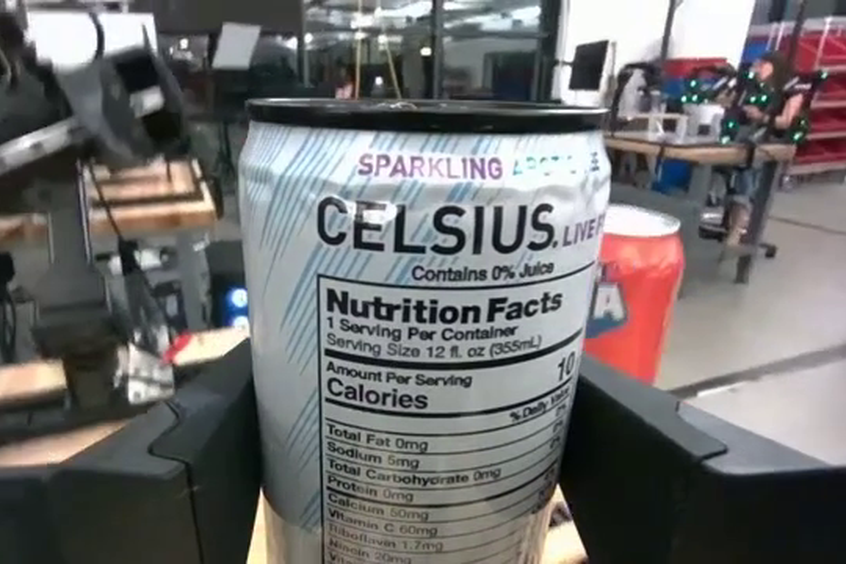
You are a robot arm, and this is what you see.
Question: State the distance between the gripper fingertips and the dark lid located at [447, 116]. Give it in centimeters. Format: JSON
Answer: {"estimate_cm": 6.1}

